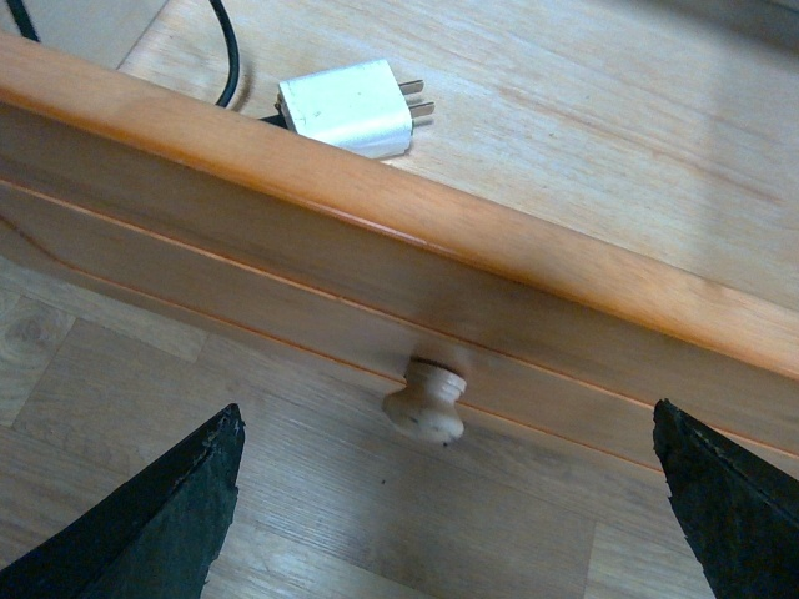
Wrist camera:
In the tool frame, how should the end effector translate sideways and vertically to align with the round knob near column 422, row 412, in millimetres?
Left by 2 millimetres, down by 24 millimetres.
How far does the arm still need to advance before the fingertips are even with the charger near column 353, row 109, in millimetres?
126 millimetres.
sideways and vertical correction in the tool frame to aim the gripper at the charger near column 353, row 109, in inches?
Left by 1.0 inches, up by 1.6 inches.
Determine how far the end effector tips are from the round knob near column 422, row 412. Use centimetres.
3.7 centimetres.
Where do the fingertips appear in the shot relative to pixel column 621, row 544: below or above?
Above.
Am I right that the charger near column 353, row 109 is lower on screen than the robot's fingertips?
No.
